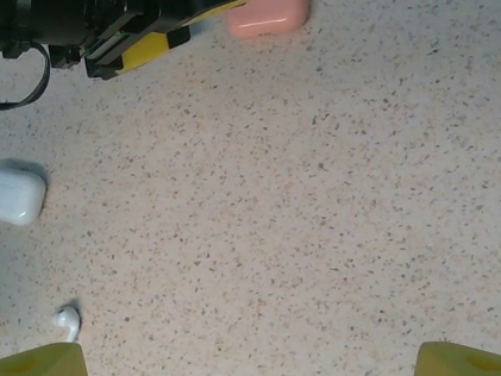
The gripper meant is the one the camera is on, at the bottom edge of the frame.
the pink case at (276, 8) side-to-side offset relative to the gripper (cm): 2.1 to the right
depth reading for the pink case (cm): 31.6
